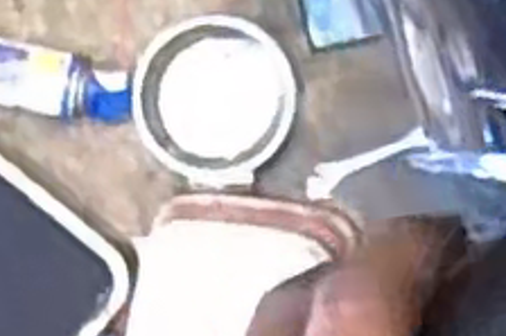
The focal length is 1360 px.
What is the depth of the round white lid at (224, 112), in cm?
126.1
